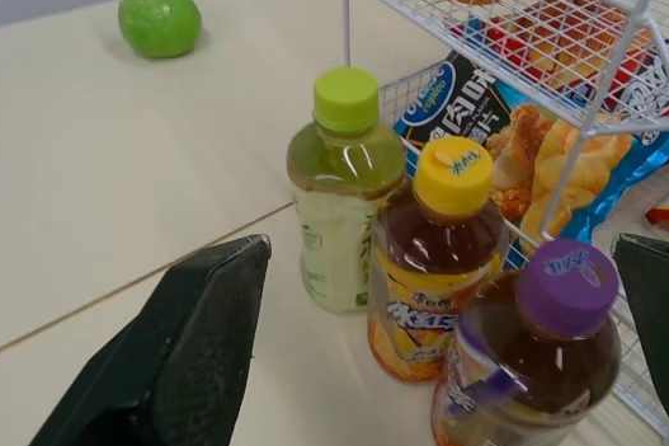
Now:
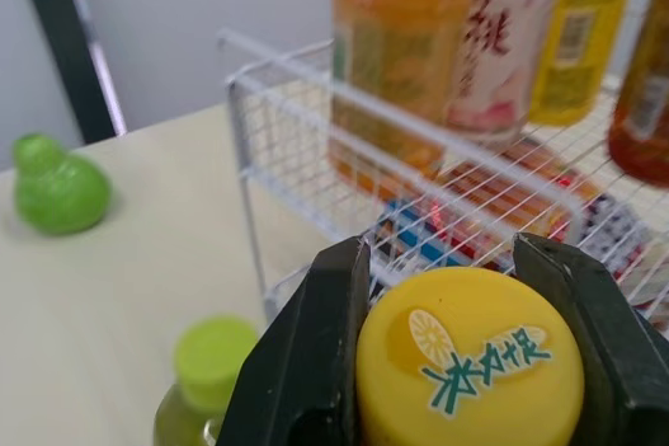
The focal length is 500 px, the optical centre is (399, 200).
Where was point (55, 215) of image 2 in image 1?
[155, 37]
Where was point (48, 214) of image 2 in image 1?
[150, 36]
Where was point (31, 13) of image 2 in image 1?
out of view
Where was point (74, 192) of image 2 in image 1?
[172, 17]
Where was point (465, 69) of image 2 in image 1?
out of view
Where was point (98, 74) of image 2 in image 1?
out of view
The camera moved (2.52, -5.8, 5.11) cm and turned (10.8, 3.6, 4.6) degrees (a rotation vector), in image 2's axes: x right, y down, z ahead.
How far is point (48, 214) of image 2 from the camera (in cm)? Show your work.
In image 1: (150, 36)
Lens distortion: small
Corrected for the turn = (150, 36) rotated by (-10.8, -3.6, -4.6) degrees = (112, 153)
Parallax in x = 112 - 48 = 64 px
Pixels from centre = 112 - 399 = -287 px
Depth = (focal length * move right - pixels from centre * move ahead) / parallax = (500 * 2.52 - (-287) * 5.11) / 64 = (1260 - (-1466.57)) / 64 = 2726.57 / 64 = 42.6 cm
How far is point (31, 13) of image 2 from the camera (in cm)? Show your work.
In image 1: out of view, so can't triangulate
Depth by eye ~ 58.1 cm
